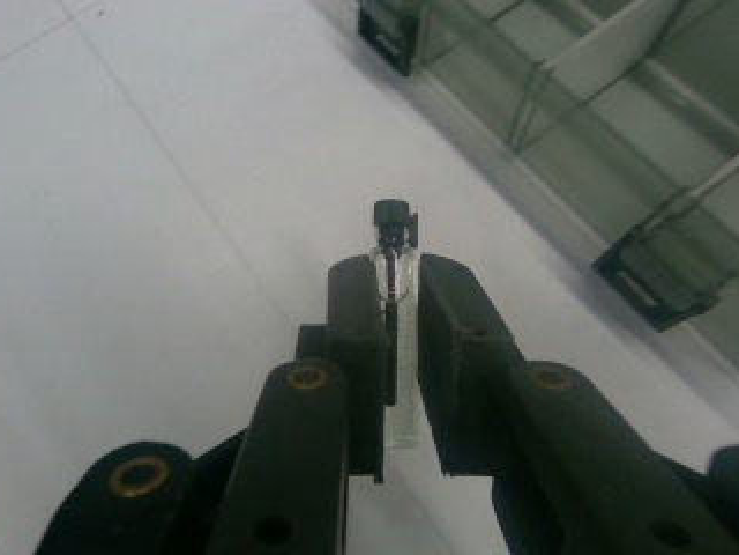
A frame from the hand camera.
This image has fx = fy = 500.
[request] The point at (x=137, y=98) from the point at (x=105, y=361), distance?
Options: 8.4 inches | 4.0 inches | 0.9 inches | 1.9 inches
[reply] 4.0 inches
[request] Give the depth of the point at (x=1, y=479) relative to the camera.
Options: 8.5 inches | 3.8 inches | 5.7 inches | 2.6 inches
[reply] 5.7 inches
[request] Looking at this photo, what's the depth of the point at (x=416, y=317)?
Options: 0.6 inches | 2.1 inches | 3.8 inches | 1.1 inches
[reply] 3.8 inches
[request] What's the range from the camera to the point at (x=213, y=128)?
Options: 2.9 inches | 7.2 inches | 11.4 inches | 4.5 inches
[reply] 7.2 inches
